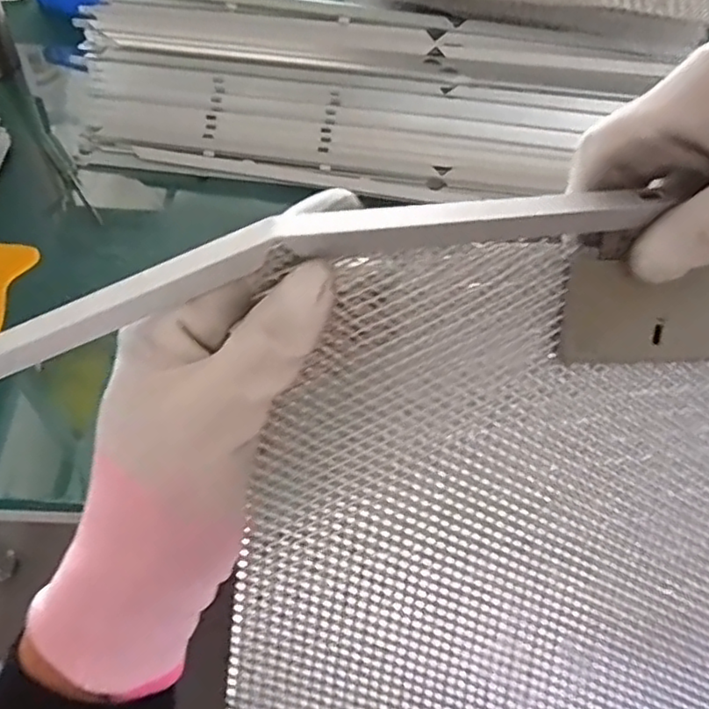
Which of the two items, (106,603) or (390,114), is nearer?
(106,603)

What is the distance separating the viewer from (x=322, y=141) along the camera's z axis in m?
0.588

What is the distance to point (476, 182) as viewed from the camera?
602 millimetres

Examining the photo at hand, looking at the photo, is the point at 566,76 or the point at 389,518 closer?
the point at 389,518

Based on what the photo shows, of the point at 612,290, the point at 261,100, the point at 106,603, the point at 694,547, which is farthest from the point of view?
the point at 261,100

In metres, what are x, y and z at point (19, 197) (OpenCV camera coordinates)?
(-0.301, -0.141, 0.547)

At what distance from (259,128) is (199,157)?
0.064m

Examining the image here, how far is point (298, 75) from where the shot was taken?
1.897 feet

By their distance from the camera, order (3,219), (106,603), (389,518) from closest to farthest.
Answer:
(106,603) < (389,518) < (3,219)

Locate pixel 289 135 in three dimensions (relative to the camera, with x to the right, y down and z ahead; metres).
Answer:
(-0.063, -0.208, 0.589)

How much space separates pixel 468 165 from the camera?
0.600 meters

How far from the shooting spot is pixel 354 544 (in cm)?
33.6

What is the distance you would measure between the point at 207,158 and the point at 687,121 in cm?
44.9

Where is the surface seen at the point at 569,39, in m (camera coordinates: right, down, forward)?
(0.203, -0.301, 0.602)

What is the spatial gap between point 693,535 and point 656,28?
0.455 meters

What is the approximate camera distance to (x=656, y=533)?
383 millimetres

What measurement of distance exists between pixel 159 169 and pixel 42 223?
11.4 centimetres

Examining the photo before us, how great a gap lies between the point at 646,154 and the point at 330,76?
42.3cm

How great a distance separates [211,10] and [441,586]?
1.742ft

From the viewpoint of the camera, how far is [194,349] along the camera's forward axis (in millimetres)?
212

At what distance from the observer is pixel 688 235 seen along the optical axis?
22.9cm

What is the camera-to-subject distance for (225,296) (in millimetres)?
208

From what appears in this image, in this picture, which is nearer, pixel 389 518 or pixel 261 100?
pixel 389 518
